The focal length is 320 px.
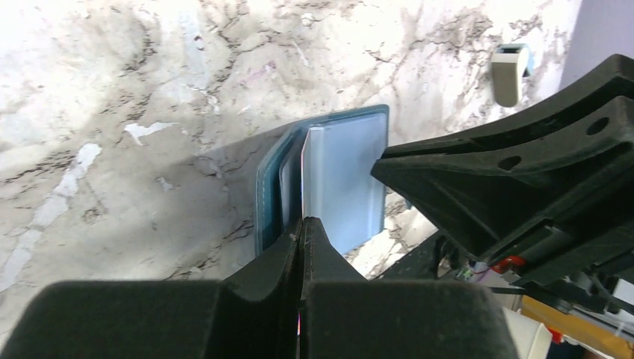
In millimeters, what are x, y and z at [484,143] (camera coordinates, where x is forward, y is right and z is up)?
(166, 85, 21)

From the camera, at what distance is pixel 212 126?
152 mm

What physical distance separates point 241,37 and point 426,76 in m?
0.165

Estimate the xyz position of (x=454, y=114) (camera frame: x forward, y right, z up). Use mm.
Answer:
(309, 128, 67)

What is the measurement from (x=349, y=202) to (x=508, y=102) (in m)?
0.248

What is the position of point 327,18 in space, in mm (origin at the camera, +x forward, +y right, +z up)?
(178, 4, 91)

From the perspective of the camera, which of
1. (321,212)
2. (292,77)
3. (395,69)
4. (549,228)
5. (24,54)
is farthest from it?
(395,69)

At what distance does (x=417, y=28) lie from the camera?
233 mm

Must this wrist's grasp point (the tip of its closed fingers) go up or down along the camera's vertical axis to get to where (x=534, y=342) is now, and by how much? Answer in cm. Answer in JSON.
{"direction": "down", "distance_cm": 29.5}

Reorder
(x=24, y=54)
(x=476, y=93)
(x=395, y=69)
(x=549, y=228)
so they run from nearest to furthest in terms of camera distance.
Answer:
(x=24, y=54) → (x=549, y=228) → (x=395, y=69) → (x=476, y=93)

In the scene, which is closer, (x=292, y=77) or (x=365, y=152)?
(x=292, y=77)

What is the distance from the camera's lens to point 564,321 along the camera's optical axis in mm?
743

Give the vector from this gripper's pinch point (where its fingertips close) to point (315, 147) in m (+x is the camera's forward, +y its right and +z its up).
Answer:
(0.033, 0.004, 0.039)

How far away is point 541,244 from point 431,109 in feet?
0.522

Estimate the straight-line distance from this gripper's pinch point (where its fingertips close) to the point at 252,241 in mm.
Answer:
53

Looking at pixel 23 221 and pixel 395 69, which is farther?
pixel 395 69

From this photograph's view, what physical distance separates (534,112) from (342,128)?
9.8 cm

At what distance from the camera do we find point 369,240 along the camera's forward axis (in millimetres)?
273

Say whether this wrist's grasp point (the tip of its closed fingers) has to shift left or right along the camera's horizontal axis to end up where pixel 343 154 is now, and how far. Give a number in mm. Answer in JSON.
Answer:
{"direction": "right", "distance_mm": 22}

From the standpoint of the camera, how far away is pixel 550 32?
421mm

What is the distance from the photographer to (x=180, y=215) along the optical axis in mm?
154

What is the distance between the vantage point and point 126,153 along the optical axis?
131 millimetres

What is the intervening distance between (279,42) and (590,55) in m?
0.579

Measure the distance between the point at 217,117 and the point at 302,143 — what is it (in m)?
0.048

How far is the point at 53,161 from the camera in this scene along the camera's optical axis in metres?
0.116

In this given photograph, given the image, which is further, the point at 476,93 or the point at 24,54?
the point at 476,93

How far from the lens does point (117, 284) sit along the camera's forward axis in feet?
0.110
